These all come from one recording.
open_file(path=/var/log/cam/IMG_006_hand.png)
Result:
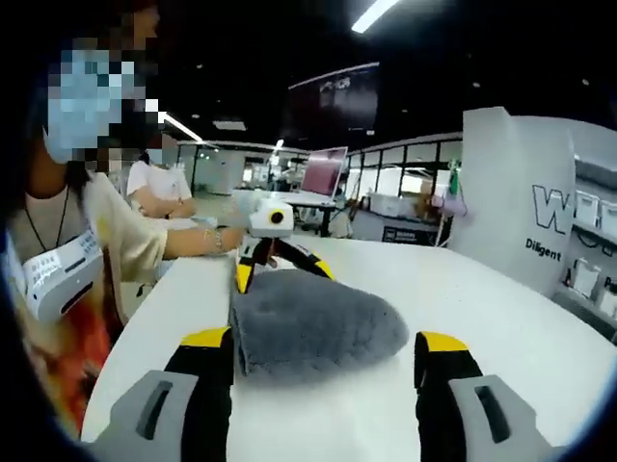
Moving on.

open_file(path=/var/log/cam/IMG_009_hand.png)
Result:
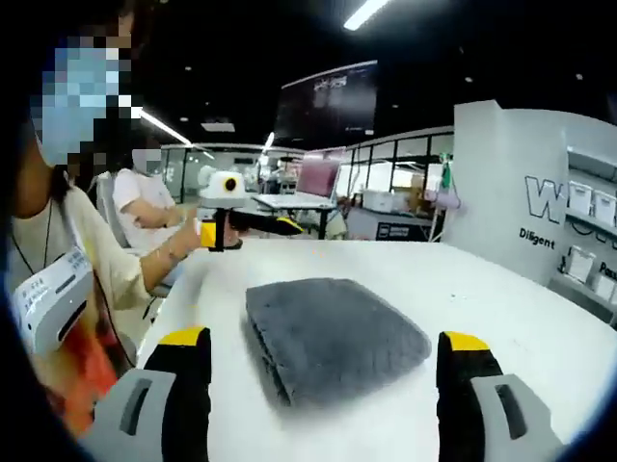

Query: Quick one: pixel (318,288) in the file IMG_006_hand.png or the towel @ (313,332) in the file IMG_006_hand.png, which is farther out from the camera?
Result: pixel (318,288) in the file IMG_006_hand.png
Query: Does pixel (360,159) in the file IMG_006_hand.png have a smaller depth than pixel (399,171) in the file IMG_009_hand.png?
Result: no
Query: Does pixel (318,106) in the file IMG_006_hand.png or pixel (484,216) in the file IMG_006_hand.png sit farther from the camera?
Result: pixel (484,216) in the file IMG_006_hand.png
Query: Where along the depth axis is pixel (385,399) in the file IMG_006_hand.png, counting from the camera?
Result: around 6.0 inches
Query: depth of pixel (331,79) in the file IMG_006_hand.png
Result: around 28.6 inches
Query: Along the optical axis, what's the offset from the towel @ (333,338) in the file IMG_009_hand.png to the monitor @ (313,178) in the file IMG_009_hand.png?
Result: around 29.0 inches
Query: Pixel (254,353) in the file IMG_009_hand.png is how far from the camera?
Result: around 8.3 inches
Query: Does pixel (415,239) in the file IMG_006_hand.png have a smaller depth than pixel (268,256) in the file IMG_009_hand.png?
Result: no
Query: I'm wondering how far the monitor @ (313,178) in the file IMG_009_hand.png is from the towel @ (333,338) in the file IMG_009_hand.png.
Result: around 32.8 inches
